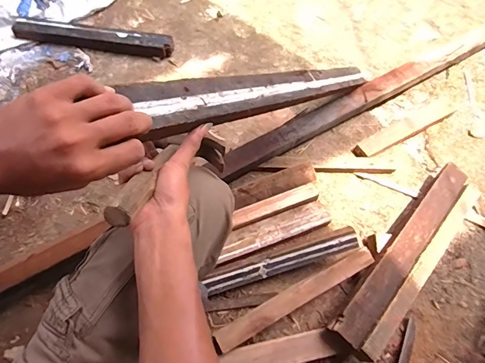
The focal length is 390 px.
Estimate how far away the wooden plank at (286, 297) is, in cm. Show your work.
Edges: (217, 344), (369, 251)
Real size ≈ 38.5 cm
Size in pixels = √((369 - 217)² + (344 - 251)²) = 178 px
Distance = focal length · real size / size in pixels = 390 · 38.5 / 178 = 84.4 cm
